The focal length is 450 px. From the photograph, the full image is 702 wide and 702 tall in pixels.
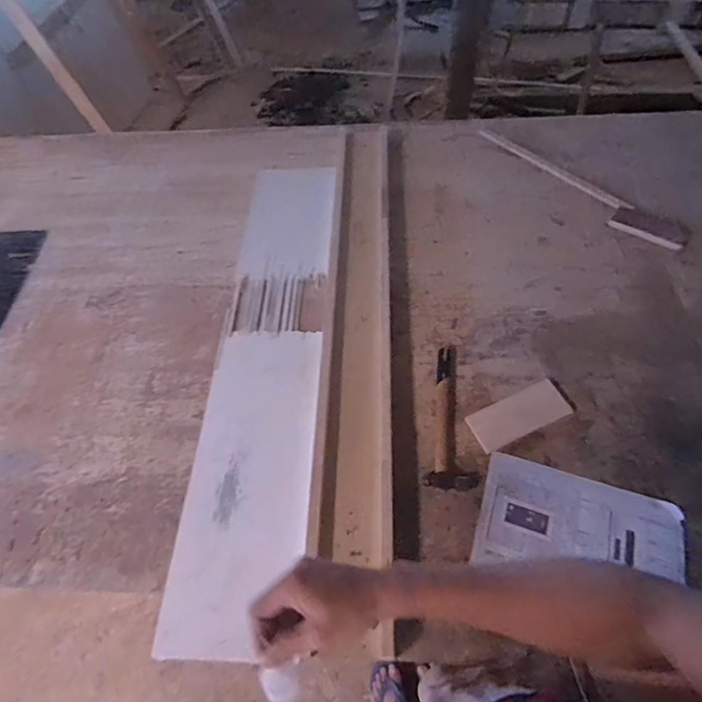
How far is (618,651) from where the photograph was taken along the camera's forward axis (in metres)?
0.365

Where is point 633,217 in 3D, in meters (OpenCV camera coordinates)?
(0.666, -0.315, 1.052)

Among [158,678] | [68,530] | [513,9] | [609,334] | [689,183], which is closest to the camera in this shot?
[68,530]

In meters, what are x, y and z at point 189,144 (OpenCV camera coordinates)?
(-0.483, -0.616, 1.341)

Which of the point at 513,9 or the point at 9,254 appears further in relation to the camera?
the point at 513,9

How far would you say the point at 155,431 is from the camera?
855 mm

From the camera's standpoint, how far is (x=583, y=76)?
2.133 meters

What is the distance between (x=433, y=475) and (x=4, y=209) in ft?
4.448

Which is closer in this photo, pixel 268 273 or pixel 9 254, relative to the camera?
pixel 268 273

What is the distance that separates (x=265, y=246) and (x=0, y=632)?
151.4cm

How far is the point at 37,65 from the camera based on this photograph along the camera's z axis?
218.4 centimetres

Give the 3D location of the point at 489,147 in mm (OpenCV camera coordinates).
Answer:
(376, -551, 1210)

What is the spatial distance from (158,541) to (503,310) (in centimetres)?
78.8

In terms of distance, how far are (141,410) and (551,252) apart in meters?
0.946

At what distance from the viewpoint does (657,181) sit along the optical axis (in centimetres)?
109.6

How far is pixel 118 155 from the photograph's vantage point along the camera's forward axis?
1.332 meters

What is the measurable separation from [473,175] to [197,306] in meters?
0.772

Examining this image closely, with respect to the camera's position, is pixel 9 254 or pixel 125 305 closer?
pixel 125 305

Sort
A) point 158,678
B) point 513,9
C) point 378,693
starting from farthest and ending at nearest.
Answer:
point 513,9
point 158,678
point 378,693

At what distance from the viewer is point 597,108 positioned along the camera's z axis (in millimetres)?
2174

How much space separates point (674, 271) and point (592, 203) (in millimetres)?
242

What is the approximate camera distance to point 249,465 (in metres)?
0.802

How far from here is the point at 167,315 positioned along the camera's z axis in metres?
1.001
